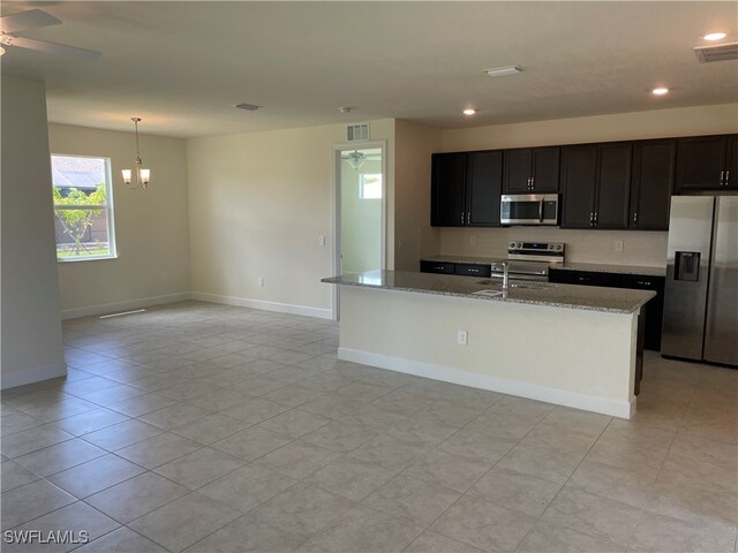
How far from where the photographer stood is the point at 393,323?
4.88 metres

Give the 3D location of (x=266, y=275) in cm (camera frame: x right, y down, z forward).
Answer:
(-152, -1, 777)

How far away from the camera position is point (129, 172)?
689 cm

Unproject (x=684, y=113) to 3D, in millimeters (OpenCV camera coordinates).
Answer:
(3392, -1755, 5605)

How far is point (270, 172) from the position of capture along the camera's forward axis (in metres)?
7.50

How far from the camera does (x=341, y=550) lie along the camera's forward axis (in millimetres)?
2311

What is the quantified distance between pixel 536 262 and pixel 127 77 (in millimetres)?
4809

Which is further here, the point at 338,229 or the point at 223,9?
the point at 338,229

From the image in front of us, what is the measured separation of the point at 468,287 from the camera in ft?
14.5

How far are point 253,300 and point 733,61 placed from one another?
641cm

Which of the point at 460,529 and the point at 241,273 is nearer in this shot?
the point at 460,529

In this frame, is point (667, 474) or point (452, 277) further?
point (452, 277)

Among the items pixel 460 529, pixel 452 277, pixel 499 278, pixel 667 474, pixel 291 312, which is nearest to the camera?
pixel 460 529

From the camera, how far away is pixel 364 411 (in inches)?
153

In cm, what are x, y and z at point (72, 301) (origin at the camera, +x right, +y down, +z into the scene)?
(-410, 34, 720)

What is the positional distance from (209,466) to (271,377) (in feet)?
5.47

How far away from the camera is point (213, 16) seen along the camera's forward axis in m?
2.91

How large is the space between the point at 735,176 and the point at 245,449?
521 cm

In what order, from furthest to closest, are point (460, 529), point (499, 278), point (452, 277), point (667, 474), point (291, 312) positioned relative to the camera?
point (291, 312) → point (499, 278) → point (452, 277) → point (667, 474) → point (460, 529)

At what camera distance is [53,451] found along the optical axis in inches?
129

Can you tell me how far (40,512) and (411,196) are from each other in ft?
16.6

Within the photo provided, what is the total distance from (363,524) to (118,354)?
3.99m

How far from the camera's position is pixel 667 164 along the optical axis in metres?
5.51
